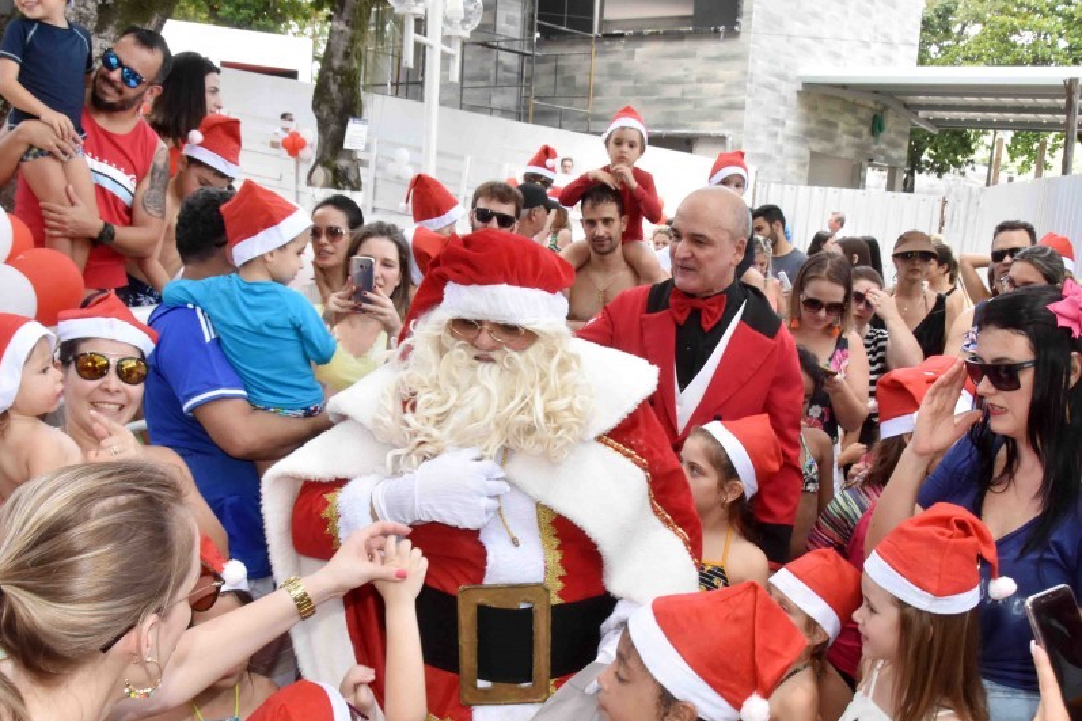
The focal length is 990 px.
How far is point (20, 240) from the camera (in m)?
3.77
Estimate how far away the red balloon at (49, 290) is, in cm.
354.7
